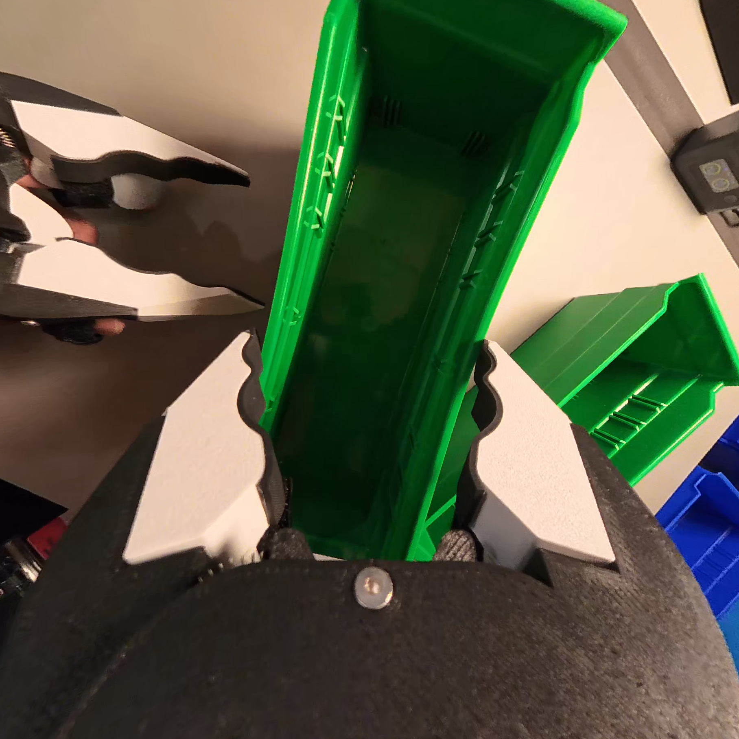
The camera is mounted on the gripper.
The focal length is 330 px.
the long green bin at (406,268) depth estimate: 212 mm
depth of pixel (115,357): 249 mm
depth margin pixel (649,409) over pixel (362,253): 68 mm
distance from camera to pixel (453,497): 229 mm
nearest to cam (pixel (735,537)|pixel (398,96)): pixel (398,96)
